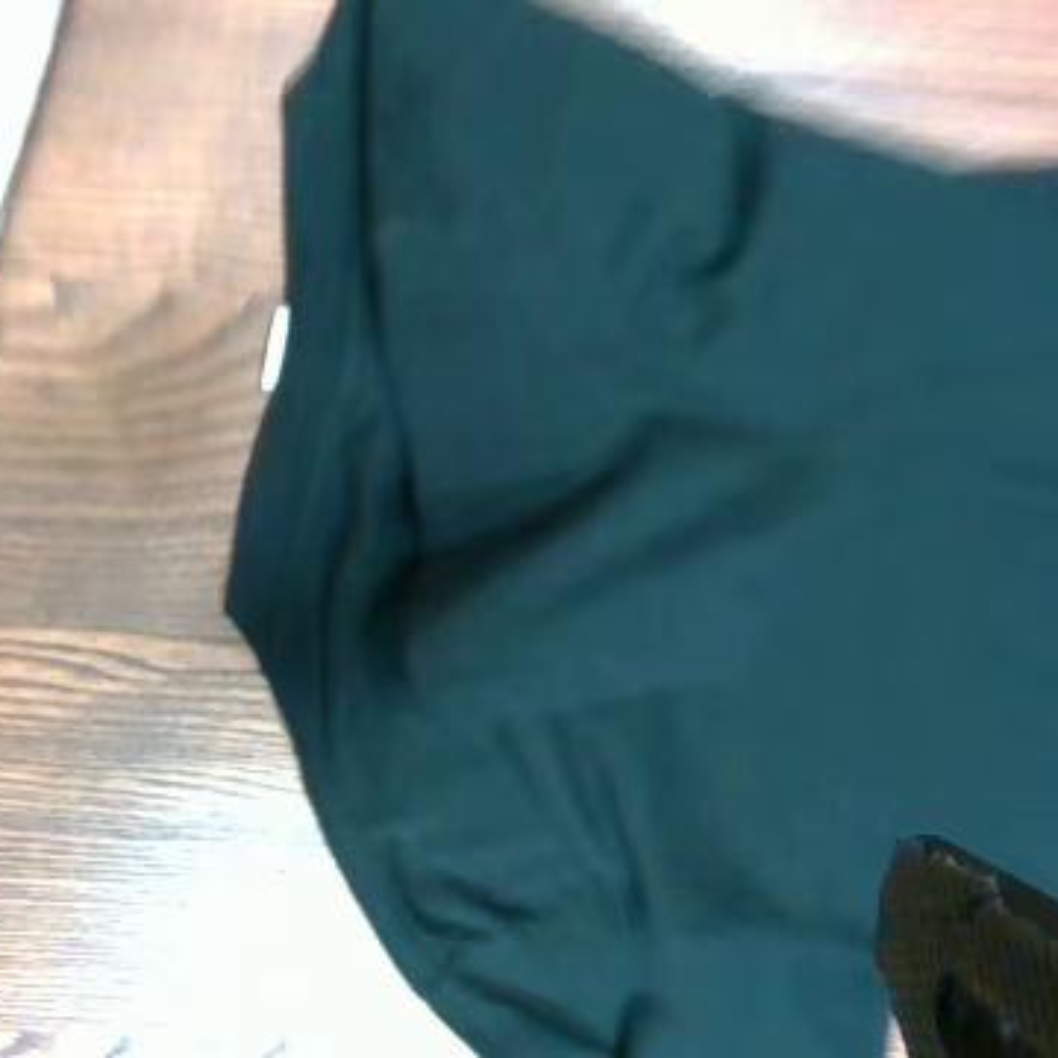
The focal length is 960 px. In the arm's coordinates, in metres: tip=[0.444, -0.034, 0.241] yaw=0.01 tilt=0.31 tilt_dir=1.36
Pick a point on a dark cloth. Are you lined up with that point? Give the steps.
Dark cloth: pixel (800, 530)
Where the gripper would land: (376, 520)
Gap right in the image: about 0.156 m
Gap up in the image: about -0.003 m
Image right, in the arm's axes = (cos(yaw), sin(yaw)) = (cos(0.01), sin(0.01)) = (1.000, 0.010)
Image up, in the arm's axes = (-sin(yaw), cos(yaw)) = (-0.010, 1.000)
Move = gap right * image right + gap up * image up = 0.156 * (1.000, 0.010) + (-0.003) * (-0.010, 1.000) = (0.156, -0.001) m
Target = tip + move = (0.444, -0.034) + (0.156, -0.001) = (0.600, -0.035) m
Distance to move = sqrt(0.156^2 + (-0.001)^2) = 0.156 m
Lined up (within 0.02 m)? 0.156 >= 0.02, so no
